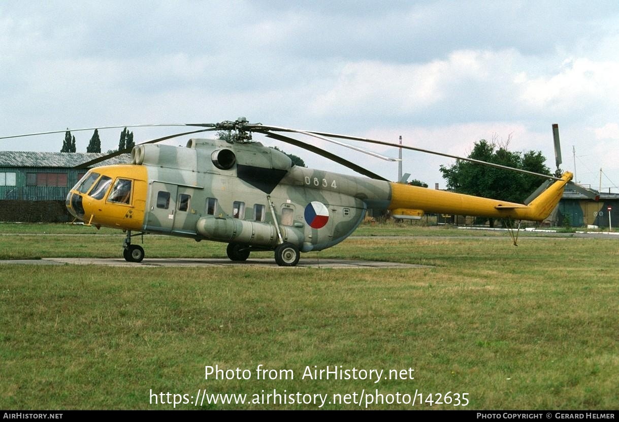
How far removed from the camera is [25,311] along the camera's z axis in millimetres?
11922

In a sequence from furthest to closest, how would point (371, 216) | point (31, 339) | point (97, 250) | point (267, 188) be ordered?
point (371, 216), point (97, 250), point (267, 188), point (31, 339)

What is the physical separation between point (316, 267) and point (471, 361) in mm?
11805

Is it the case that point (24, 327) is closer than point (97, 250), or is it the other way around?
point (24, 327)

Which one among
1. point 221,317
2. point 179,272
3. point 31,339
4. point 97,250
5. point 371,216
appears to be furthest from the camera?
point 371,216

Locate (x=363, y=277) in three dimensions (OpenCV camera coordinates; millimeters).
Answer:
(1452, 1771, 18406)

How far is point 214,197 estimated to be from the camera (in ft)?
69.2

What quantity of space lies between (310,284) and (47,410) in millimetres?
9514

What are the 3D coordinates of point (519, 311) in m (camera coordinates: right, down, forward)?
(4.02, 1.92, 13.17)

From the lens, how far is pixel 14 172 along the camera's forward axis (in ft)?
218

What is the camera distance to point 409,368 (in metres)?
9.03

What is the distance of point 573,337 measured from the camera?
35.9 ft

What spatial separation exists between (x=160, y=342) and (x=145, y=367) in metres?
1.32

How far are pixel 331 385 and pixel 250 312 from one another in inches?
175

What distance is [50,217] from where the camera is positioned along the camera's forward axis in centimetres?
5747

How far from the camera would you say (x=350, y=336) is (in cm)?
1088

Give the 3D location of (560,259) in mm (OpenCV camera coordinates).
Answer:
(10146, 1941, 27859)

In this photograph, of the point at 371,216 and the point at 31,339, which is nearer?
the point at 31,339

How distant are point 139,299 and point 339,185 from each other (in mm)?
11416

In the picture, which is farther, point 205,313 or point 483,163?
point 483,163

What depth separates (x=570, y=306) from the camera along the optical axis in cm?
1375

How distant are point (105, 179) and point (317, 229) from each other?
6936mm

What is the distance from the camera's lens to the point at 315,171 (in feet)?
75.6
